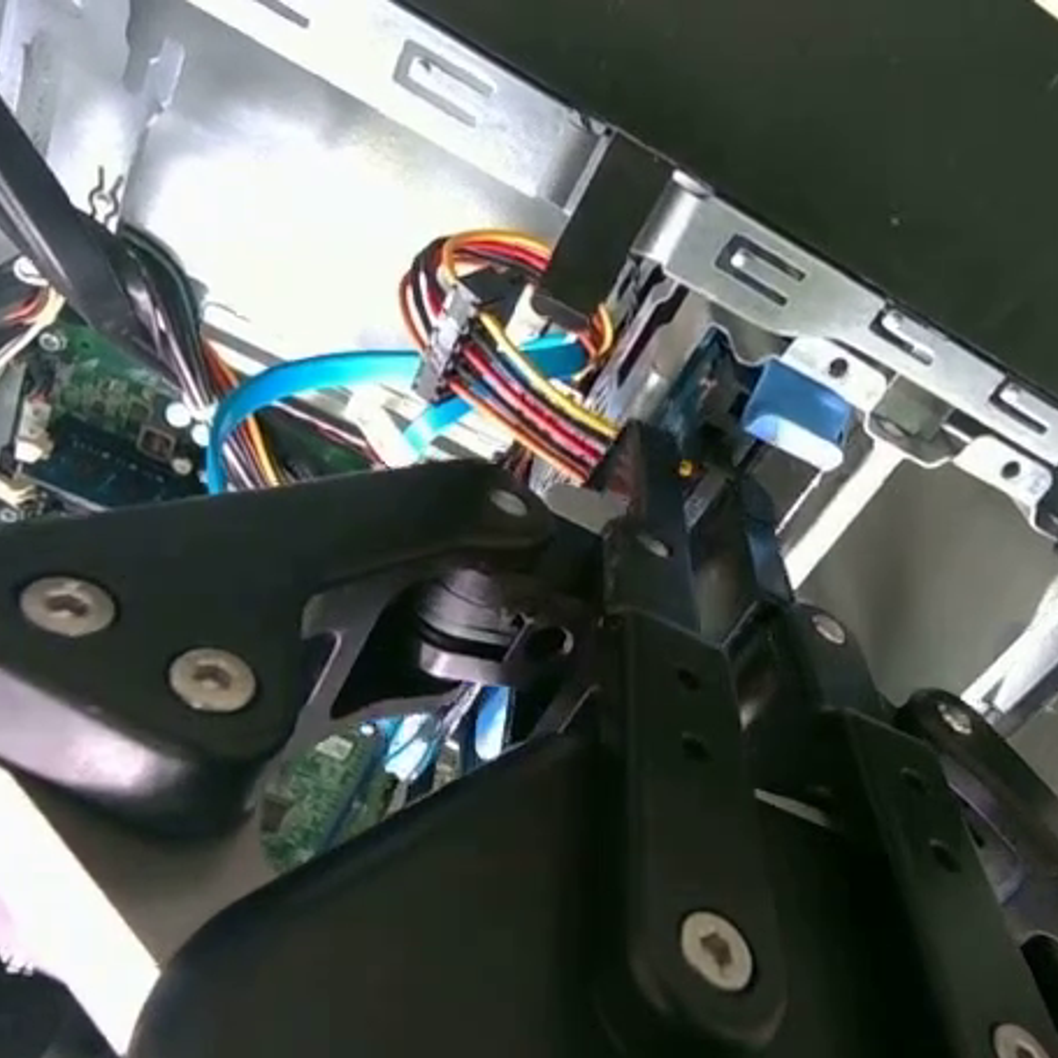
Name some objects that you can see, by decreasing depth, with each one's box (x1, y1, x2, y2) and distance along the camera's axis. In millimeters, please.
green circuit board: [262, 733, 397, 870], 395 mm
green circuit board: [51, 325, 174, 443], 295 mm
blue flat cable: [206, 336, 587, 494], 205 mm
multicolored wire bundle: [399, 230, 617, 483], 150 mm

